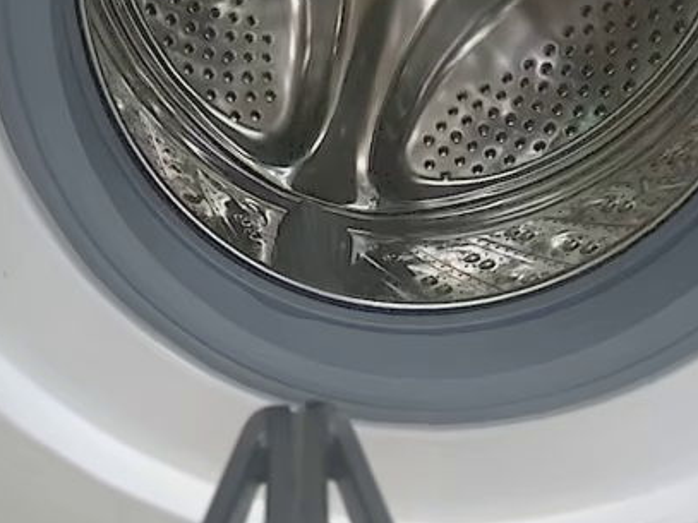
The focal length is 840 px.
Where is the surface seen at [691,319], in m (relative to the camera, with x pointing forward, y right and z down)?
(0.366, 0.146, 0.026)

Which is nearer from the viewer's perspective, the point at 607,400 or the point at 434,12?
the point at 607,400

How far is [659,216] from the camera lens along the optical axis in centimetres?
40.7

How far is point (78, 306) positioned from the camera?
38.7cm

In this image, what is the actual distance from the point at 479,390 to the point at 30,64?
23.5 centimetres

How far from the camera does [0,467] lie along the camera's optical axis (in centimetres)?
41.5

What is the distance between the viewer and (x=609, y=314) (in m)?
0.391

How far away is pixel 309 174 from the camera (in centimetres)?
80.0

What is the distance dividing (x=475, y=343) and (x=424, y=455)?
0.201 feet

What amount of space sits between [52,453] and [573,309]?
0.265 m

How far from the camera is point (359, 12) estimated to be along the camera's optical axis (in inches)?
30.03

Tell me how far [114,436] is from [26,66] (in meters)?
0.188

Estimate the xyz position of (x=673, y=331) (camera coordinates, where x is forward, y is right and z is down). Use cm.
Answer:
(37.0, 14.0, 3.1)

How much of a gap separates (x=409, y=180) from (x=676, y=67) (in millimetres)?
244

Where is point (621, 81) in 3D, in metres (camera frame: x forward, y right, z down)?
(0.764, 0.234, -0.153)

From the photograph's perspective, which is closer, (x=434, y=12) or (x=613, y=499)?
(x=613, y=499)

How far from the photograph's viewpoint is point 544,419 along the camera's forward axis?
0.401 metres

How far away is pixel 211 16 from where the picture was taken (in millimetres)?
746

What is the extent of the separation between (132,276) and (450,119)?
477mm

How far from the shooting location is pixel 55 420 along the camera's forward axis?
41.0 cm
